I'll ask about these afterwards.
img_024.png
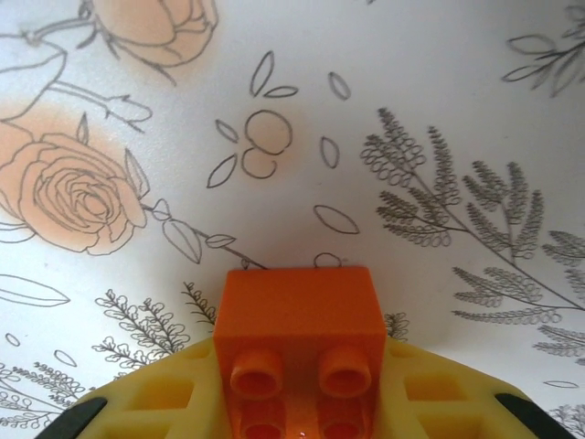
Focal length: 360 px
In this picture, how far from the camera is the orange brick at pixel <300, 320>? 6.9 cm
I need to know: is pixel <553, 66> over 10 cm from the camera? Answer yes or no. No
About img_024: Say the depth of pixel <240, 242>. 7.7 cm
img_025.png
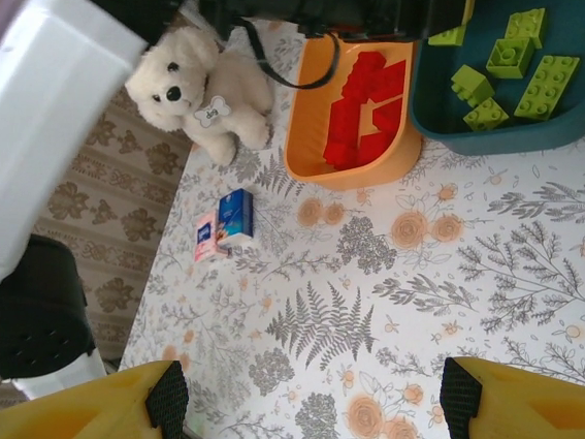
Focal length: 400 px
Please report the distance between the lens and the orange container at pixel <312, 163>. 51.2 cm
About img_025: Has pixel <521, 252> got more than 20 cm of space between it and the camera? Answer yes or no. Yes
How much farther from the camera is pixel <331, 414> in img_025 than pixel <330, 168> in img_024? 34.6 cm
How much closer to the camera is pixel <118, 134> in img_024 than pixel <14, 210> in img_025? 17.3 cm
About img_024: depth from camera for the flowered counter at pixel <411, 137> 6.7 cm
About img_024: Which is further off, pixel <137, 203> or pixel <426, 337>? Pixel <426, 337>
